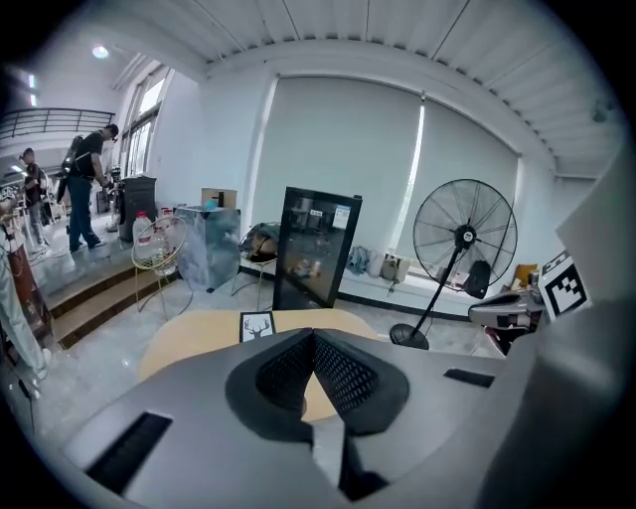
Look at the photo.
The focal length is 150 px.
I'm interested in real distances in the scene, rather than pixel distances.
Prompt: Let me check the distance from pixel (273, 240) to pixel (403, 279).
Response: 143.5 centimeters

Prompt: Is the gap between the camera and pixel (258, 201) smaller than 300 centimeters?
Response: Yes

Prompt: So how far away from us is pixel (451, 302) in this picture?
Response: 149.9 centimeters

